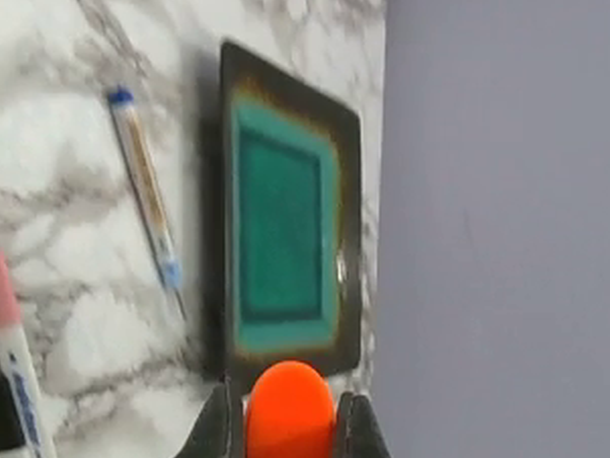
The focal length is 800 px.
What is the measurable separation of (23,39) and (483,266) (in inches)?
20.41

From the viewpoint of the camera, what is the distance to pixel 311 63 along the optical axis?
63.4 cm

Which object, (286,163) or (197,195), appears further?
(286,163)

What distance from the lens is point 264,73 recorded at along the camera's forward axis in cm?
50.7

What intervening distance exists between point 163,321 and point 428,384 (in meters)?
0.395

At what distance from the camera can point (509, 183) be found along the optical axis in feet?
2.535

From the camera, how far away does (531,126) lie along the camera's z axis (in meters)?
0.776

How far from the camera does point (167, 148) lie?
44.8 centimetres

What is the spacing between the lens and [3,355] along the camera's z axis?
32.3 cm

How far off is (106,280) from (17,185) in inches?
2.75

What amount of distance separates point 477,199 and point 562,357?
0.175 m

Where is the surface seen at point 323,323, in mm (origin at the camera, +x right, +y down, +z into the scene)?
(14, 71, 594)

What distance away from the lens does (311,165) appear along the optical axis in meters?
0.590

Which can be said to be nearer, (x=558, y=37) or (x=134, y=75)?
(x=134, y=75)

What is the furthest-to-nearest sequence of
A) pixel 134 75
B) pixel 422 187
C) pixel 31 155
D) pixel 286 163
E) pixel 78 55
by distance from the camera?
pixel 422 187, pixel 286 163, pixel 134 75, pixel 78 55, pixel 31 155

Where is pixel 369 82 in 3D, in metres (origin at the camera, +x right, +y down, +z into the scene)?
(0.061, -0.135, 0.757)

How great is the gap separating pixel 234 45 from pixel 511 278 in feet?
1.305

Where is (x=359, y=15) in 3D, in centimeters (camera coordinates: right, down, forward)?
(5.0, -19.2, 74.2)

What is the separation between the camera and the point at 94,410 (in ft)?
1.242

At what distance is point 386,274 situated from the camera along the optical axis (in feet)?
2.631

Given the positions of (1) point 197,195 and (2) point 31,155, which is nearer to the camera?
(2) point 31,155

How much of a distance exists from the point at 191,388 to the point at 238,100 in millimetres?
173

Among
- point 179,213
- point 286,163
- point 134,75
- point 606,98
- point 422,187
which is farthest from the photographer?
point 422,187
